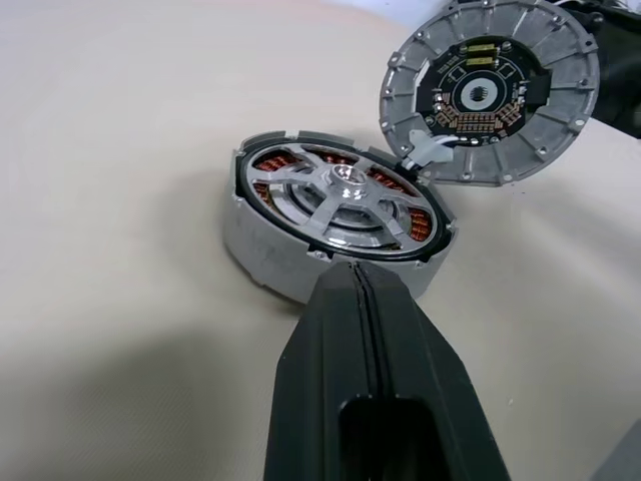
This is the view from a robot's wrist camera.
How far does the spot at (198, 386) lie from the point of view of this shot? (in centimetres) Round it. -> 11 cm.
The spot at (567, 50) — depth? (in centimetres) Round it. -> 16 cm.
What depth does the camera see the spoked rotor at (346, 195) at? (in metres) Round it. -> 0.16 m.
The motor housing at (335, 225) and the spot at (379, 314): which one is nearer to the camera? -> The spot at (379, 314).
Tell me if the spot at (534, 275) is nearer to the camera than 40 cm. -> Yes.
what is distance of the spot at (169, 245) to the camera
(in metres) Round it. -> 0.16 m.
